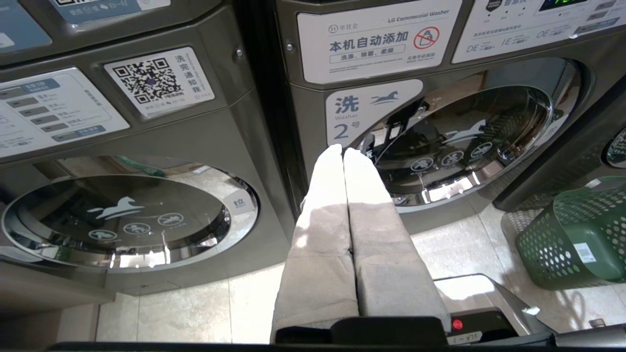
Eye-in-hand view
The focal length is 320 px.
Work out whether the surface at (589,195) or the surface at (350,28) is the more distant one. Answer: The surface at (589,195)
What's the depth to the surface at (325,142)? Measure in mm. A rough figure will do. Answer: ~571 mm
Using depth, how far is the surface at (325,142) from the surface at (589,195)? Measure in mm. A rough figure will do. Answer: ~964 mm
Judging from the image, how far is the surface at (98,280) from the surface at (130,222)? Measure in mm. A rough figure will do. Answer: ~420 mm
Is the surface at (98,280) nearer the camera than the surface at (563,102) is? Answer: No
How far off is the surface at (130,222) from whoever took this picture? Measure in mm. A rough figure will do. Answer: ~683 mm
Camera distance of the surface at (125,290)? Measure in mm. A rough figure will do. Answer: ~1094 mm
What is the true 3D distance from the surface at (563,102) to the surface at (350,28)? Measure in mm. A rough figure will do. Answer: ~544 mm
